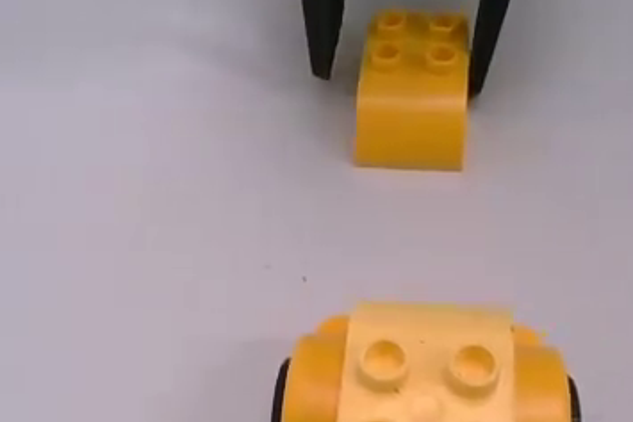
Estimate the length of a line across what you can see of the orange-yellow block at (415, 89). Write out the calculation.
Physical span ≈ 3.0 cm
Edge pixels: (359, 87), (466, 92)
Span in the image = √((466 - 359)² + (92 - 87)²) = 107 px
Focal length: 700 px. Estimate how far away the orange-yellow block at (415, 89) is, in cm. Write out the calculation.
Depth = focal length · physical span / span in the image = 700 · 3.0 / 107 = 19.6 cm
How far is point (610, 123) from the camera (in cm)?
22.0
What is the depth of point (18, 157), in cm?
21.3
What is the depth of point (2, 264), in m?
0.19
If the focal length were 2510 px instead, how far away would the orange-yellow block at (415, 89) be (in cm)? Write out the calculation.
Depth = focal length · physical span / span in the image = 2510 · 3.0 / 107 = 70.4 cm
